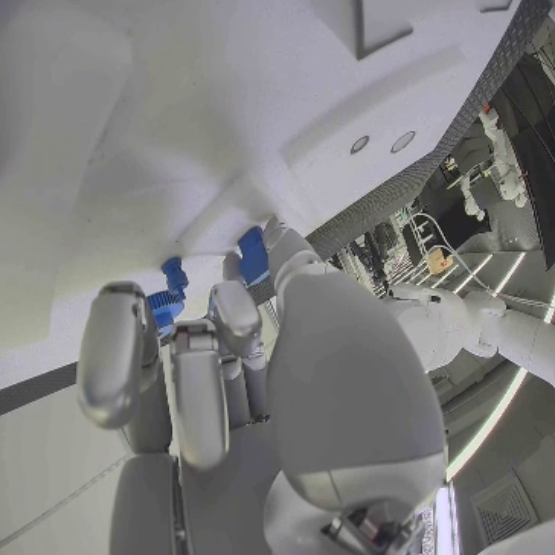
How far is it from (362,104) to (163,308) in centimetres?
17.0

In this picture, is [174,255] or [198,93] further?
[174,255]

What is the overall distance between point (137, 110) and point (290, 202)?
0.351ft

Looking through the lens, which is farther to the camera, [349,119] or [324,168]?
[324,168]

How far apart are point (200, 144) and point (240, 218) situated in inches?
2.38

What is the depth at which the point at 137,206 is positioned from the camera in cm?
7.0

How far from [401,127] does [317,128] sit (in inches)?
2.64

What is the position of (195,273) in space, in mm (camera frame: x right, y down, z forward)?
(-67, -3, 161)

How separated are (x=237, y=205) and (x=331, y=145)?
5.6cm

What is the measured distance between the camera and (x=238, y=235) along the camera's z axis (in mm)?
143

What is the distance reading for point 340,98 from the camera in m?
0.072

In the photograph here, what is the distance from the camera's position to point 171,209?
8.4 cm

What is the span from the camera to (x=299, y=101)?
6.7cm

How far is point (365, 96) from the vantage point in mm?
74

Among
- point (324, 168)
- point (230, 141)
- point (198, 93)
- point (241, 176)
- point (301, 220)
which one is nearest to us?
point (198, 93)

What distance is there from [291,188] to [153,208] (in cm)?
7.9

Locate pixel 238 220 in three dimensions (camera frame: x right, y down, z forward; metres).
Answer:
(-0.024, -0.028, 0.125)

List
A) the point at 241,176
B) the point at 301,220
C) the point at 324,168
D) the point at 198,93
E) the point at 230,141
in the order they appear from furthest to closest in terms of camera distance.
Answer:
1. the point at 301,220
2. the point at 324,168
3. the point at 241,176
4. the point at 230,141
5. the point at 198,93

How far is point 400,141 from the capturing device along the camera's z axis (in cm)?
12.0

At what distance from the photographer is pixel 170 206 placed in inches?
3.23

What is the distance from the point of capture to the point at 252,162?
87mm

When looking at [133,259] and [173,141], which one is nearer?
[173,141]

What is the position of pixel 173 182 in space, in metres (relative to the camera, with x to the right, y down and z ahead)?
(-0.040, -0.030, 0.072)
